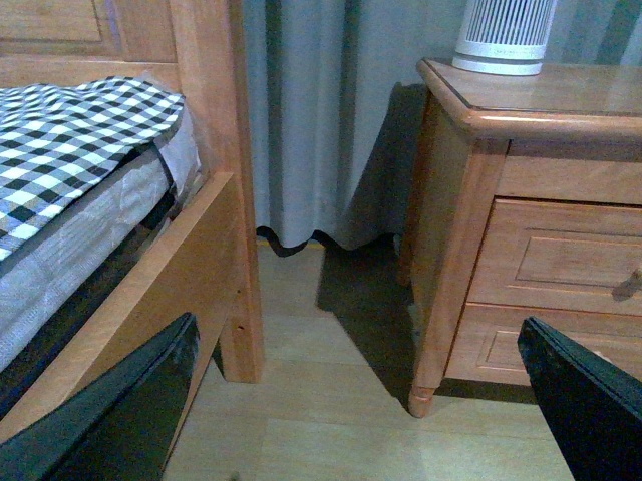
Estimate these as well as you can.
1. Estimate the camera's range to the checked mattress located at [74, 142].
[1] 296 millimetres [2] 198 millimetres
1
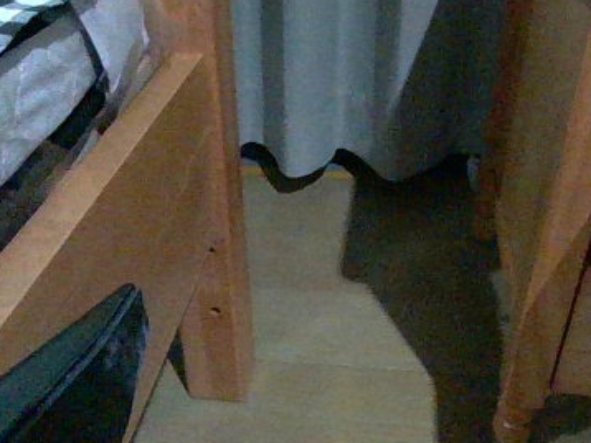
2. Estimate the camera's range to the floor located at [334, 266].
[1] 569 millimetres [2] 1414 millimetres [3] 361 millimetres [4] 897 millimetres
4
